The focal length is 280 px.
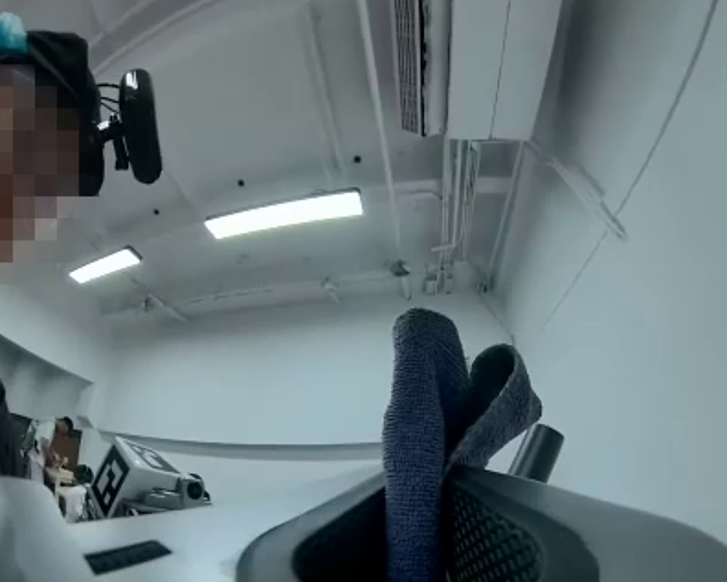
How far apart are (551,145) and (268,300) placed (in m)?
3.173

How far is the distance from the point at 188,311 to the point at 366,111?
3.251m

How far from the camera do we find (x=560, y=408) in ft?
4.982

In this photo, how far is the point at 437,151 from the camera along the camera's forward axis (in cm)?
214.7

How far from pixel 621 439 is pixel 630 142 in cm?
141.5

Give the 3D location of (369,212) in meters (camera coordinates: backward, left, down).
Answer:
(-2.562, -0.047, -0.727)

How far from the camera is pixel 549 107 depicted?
55.34 inches

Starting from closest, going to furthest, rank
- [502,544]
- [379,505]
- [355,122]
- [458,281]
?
[502,544] < [379,505] < [355,122] < [458,281]

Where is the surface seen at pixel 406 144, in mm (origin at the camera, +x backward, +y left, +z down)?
(-2134, -310, -1193)

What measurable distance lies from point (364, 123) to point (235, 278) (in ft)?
7.286

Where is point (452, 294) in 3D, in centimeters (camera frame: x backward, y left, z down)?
(-300.8, -99.2, 2.9)

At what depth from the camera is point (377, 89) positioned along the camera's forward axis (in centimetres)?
141.6

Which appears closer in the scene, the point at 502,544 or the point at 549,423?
the point at 502,544

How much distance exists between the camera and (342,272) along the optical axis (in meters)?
2.941

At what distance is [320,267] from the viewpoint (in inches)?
120.08

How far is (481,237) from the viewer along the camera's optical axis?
2.535 meters

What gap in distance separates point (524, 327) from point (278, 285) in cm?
253.3

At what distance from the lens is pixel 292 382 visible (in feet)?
9.438

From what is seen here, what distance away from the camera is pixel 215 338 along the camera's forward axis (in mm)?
3404

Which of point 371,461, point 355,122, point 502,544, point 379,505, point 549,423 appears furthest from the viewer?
point 371,461

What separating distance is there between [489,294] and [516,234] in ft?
2.910

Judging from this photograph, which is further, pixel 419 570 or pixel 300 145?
pixel 300 145
